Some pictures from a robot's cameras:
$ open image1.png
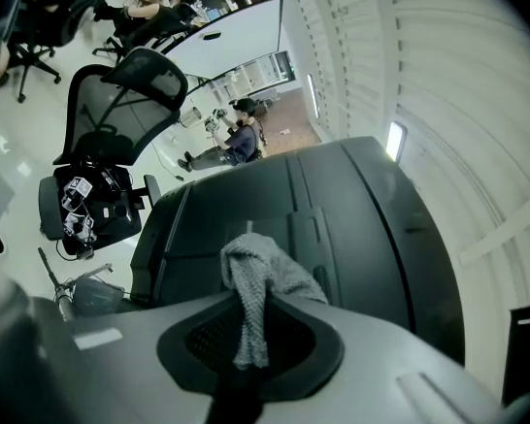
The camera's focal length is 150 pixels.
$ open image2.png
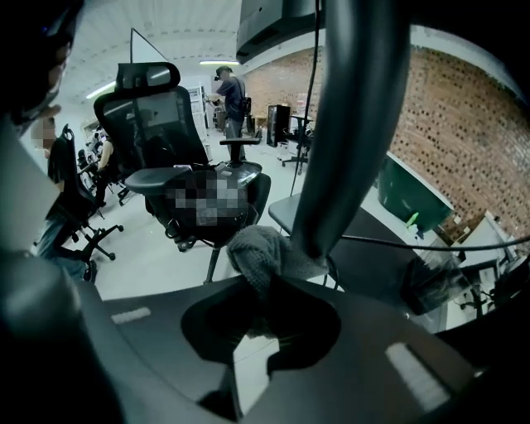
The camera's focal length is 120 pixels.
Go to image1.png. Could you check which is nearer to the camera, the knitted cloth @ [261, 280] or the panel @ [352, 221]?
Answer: the knitted cloth
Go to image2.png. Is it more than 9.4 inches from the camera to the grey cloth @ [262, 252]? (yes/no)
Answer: no
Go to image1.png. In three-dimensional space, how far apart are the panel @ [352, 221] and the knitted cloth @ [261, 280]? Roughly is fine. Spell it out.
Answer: eight inches
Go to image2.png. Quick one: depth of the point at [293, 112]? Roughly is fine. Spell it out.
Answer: one hundred nine inches
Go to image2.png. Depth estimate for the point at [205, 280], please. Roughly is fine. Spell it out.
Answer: twenty-eight inches
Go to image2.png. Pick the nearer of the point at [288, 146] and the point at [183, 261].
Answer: the point at [183, 261]
